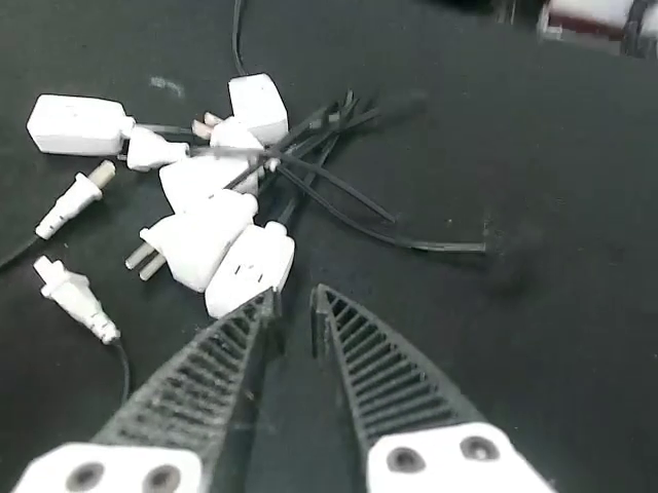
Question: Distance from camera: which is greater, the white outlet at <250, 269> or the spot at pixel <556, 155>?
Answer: spot at pixel <556, 155>

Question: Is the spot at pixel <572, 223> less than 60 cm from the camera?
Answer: yep

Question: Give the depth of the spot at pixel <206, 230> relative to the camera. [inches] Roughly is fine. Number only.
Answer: 9

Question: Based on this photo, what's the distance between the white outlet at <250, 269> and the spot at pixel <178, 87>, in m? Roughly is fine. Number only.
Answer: 0.17

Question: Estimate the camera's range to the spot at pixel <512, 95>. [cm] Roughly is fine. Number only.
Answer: 34

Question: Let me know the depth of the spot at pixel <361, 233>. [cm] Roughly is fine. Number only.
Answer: 27

